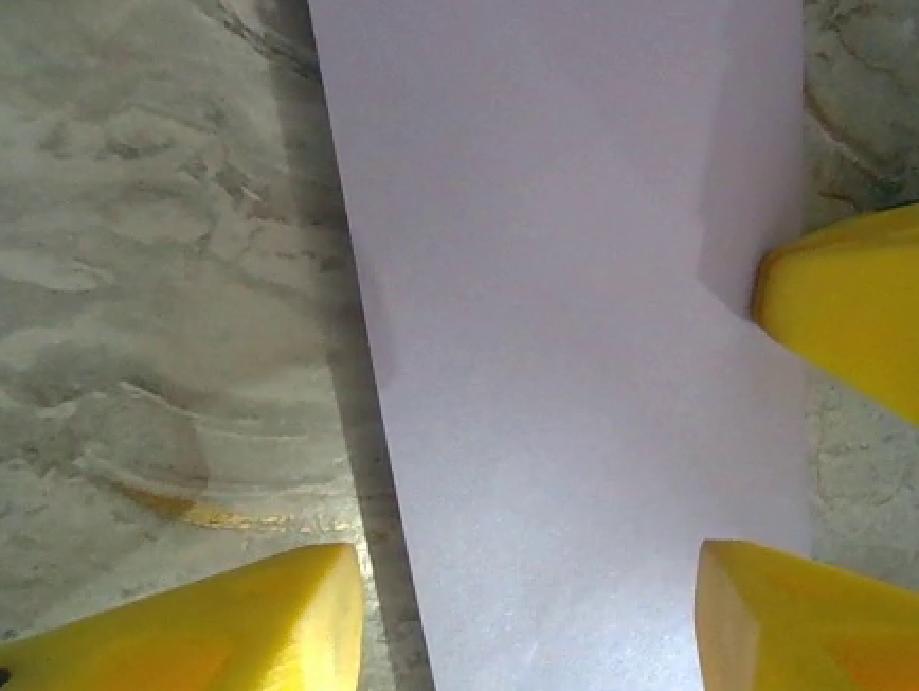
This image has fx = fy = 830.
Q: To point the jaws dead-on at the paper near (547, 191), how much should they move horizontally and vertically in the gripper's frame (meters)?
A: right: 0.003, up: 0.029
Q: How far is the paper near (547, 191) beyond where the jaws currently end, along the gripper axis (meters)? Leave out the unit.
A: 0.051
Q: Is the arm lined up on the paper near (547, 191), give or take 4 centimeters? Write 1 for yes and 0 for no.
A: 1
